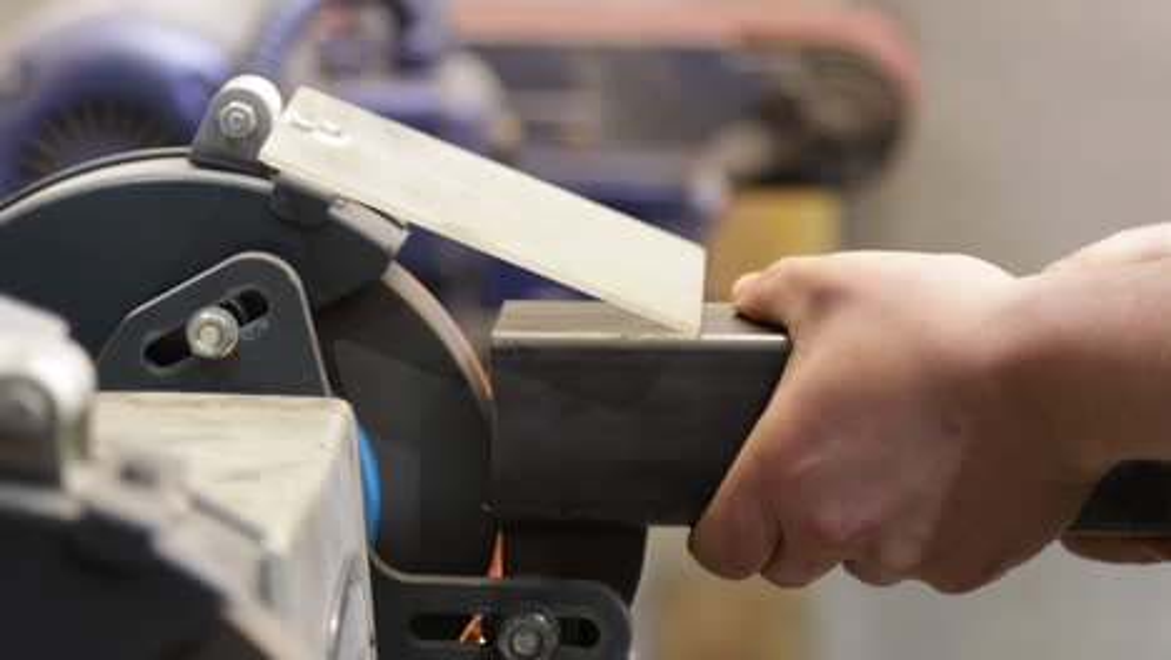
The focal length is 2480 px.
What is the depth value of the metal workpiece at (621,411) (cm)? I'd say 73.5cm.
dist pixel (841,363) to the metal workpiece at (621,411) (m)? Around 0.067m, point to point.
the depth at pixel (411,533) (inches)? 30.5in from the camera.
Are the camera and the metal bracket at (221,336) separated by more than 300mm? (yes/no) yes
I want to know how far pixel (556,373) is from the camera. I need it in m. Depth: 0.732m.
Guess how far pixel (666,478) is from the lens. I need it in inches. It's roughly 29.2in from the lens.
